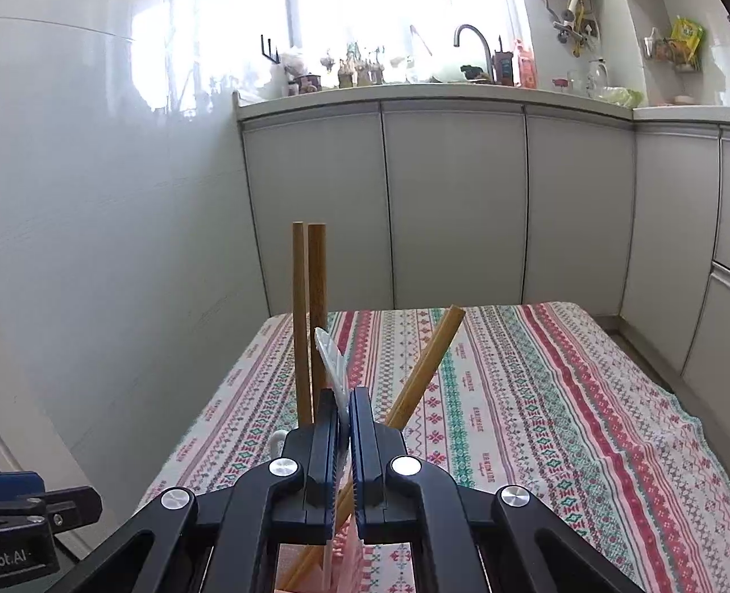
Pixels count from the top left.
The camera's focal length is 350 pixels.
Point (160, 129) is how far from the camera in cm? Digits only. Answer: 54.0
Could you estimate how far point (318, 182) is from the camera in cm? Digits only. Answer: 94.2
Distance of point (158, 351) from the lens in cm? Digits only. Answer: 55.5
